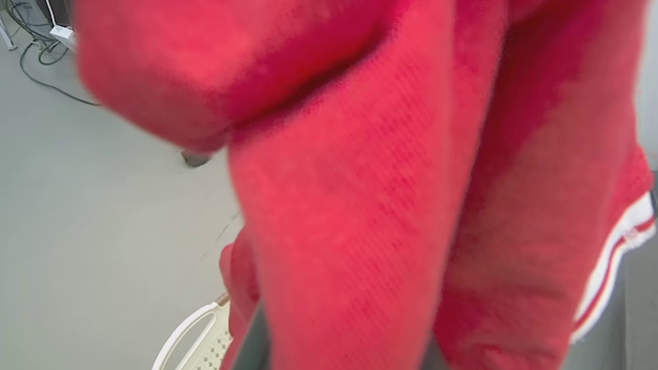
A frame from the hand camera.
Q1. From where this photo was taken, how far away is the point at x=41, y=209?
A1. 85.0 cm

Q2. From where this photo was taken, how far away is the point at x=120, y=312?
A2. 64.5 cm

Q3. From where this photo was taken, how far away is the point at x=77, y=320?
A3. 64.4 cm

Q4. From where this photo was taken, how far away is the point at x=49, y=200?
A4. 86.8 cm

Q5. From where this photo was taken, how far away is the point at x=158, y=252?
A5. 72.7 cm

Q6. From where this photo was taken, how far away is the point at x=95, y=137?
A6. 102.7 cm

